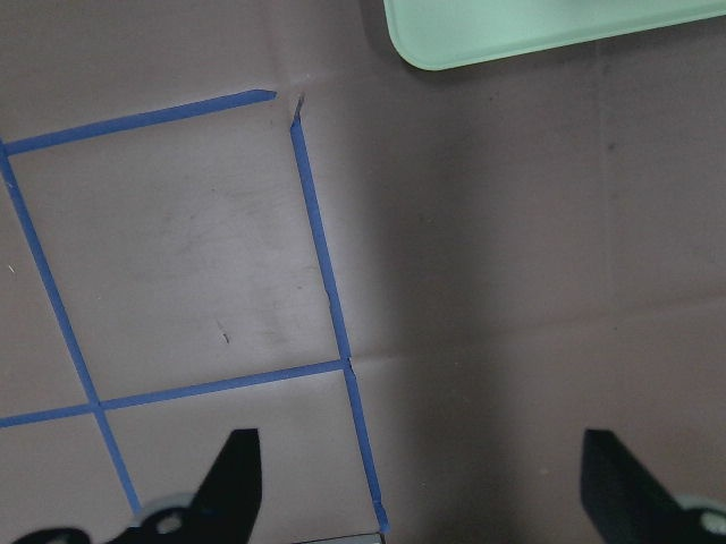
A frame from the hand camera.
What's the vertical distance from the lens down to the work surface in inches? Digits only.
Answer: 17.1
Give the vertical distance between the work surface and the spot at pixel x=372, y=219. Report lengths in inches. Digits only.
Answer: 0.0
